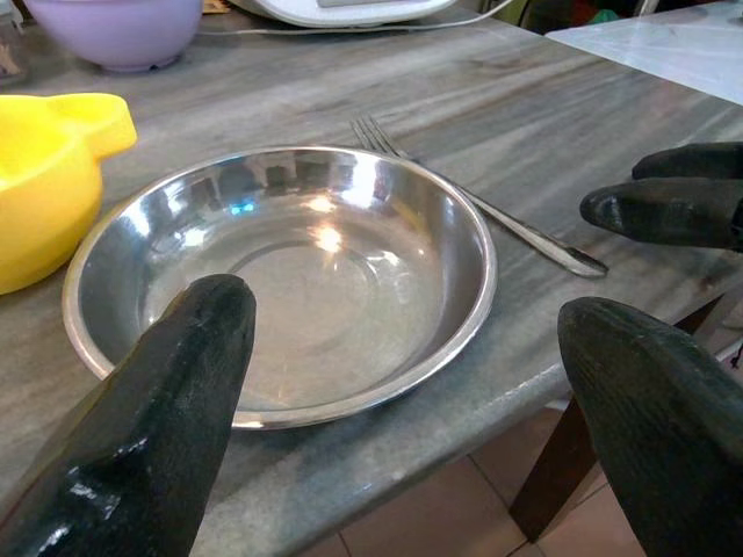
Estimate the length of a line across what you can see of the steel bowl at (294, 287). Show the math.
Real size ≈ 15.2 cm
Edges: (63, 294), (496, 281)
Apparent size = √((496 - 63)² + (294 - 281)²) = 433 px
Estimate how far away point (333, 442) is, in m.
0.16
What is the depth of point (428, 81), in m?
0.39
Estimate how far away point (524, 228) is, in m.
0.24
